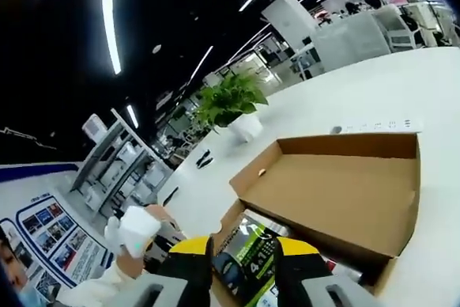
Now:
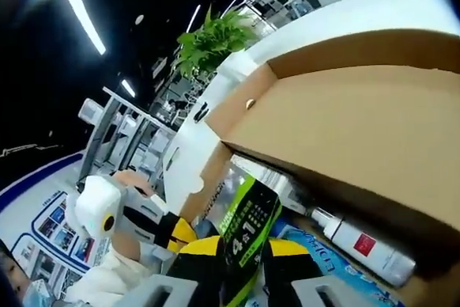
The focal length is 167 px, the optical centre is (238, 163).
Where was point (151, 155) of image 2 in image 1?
[144, 186]
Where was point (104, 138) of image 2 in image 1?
[101, 157]
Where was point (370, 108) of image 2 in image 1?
[339, 191]
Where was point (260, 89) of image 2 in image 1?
[270, 161]
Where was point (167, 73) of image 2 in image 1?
[170, 108]
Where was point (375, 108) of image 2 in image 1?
[341, 191]
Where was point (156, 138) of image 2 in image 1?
[152, 171]
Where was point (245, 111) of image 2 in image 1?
[258, 178]
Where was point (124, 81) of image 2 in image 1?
[129, 107]
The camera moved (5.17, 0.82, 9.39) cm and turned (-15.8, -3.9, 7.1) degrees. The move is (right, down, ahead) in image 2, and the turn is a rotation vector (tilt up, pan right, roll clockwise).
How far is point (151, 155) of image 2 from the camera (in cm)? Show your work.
Match in image 1: (144, 186)
Lens distortion: too large to triangulate
Estimated depth: about 209.6 cm
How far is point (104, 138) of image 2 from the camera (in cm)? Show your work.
Match in image 1: (101, 157)
Lens distortion: too large to triangulate
Estimated depth: about 208.9 cm
